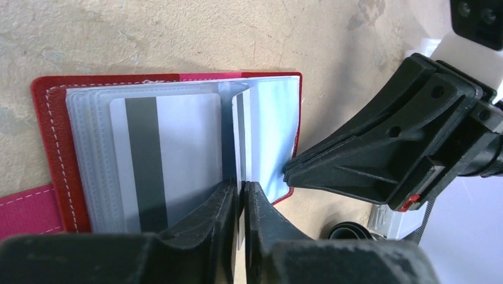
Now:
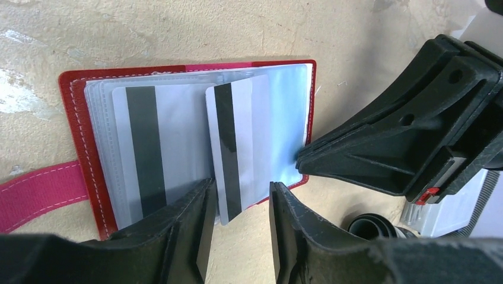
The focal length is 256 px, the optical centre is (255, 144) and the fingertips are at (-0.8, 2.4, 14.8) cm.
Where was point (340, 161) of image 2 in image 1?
[328, 172]
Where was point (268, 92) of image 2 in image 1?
[260, 104]
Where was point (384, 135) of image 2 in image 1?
[373, 146]
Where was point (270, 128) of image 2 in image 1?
[260, 142]
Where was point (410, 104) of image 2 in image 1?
[395, 117]
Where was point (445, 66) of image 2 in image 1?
[426, 82]
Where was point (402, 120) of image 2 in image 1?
[389, 132]
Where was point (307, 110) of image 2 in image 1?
[296, 122]
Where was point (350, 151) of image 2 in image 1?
[339, 163]
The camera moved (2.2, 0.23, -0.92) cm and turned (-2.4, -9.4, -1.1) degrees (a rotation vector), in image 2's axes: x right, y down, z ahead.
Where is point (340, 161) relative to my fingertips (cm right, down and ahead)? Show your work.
In image 1: (328, 172)
Lens distortion: small
Without the rotation = (328, 172) rotated by (2.4, 9.4, 1.1) degrees = (375, 164)
Disparity in x = 375 - 340 = 35 px
Pixels from centre = 375 - 255 = 120 px
Depth = (focal length * move right - pixels from centre * move ahead) / disparity = (256 * 2.2 - 120 * (-0.92)) / 35 = (563.2 - (-110.4)) / 35 = 673.6 / 35 = 19.2 cm
Right of the camera = (x - centre x) * depth / focal length = (340 - 255) * 19.2 / 256 = 6.4 cm
Down from the camera = (y - centre y) * depth / focal length = (161 - 144) * 19.2 / 256 = 1.3 cm
Offset = (right, down, depth) - fingertips = (6.4, 1.3, 19.2) - (-0.8, 2.4, 14.8) = (7.2, -1.1, 4.4) cm
Between the fingers? no
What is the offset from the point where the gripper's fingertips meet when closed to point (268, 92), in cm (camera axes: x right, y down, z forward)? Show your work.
In image 1: (260, 104)
Lens distortion: small
Without the rotation = (260, 104) rotated by (2.4, 9.4, 1.1) degrees = (304, 93)
Disparity in x = 304 - 268 = 36 px
Pixels from centre = 304 - 255 = 49 px
Depth = (focal length * move right - pixels from centre * move ahead) / disparity = (256 * 2.2 - 49 * (-0.92)) / 36 = (563.2 - (-45.08)) / 36 = 608.28 / 36 = 16.9 cm
Right of the camera = (x - centre x) * depth / focal length = (268 - 255) * 16.9 / 256 = 0.9 cm
Down from the camera = (y - centre y) * depth / focal length = (92 - 144) * 16.9 / 256 = -3.4 cm
Offset = (right, down, depth) - fingertips = (0.9, -3.4, 16.9) - (-0.8, 2.4, 14.8) = (1.7, -5.8, 2.1) cm
Between the fingers? no
